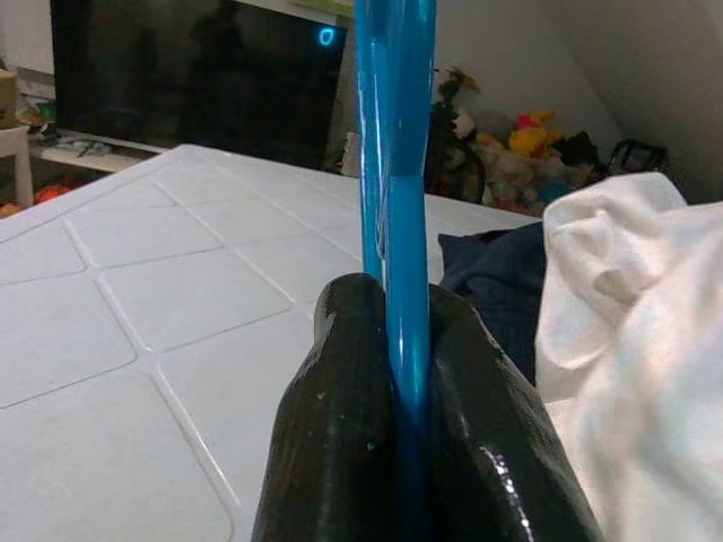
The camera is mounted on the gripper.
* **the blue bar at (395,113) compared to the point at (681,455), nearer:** the blue bar at (395,113)
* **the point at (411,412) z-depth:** 6.5cm
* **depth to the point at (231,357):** 25.7cm
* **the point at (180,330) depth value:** 26.9cm
